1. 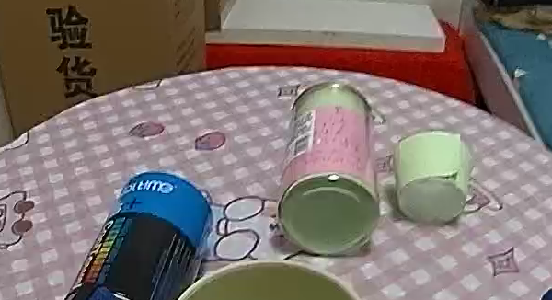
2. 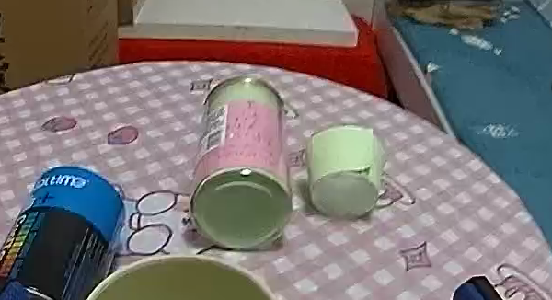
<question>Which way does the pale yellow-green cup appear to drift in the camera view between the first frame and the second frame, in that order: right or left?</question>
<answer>Left</answer>
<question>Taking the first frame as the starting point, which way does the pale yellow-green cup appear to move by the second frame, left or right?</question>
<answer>Left</answer>
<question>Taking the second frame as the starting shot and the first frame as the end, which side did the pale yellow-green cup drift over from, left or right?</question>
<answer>Left</answer>
